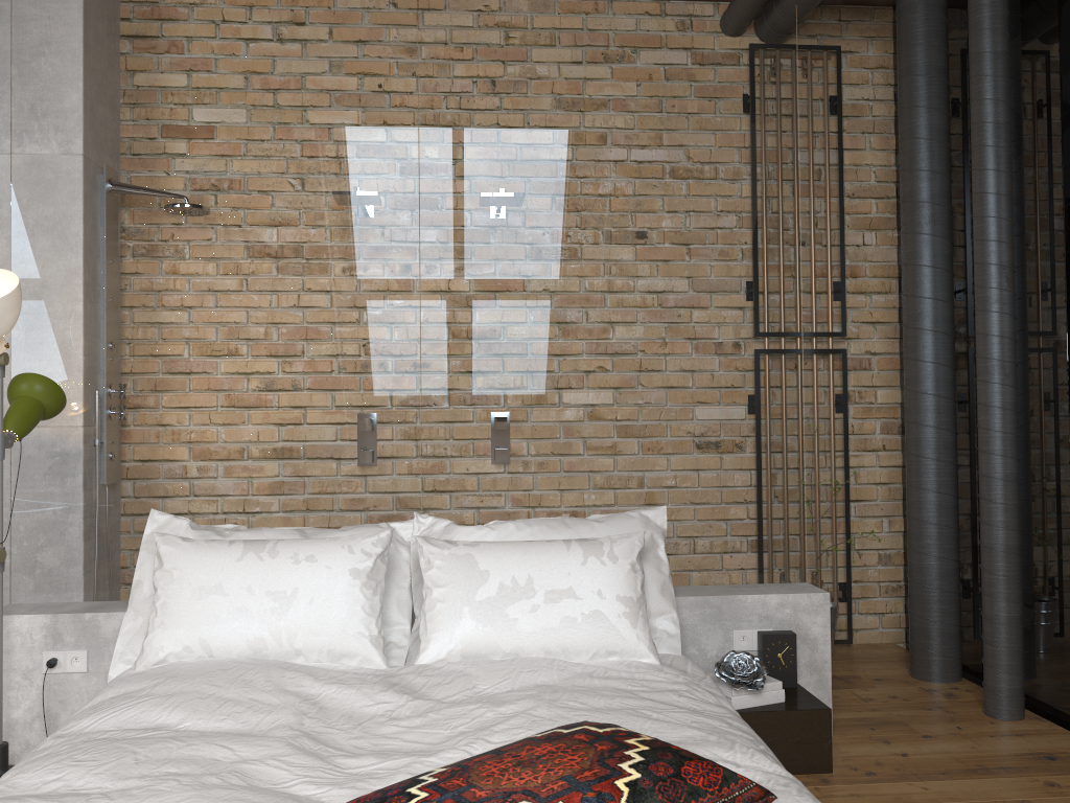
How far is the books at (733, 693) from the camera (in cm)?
299.1
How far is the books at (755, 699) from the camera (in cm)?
299.0
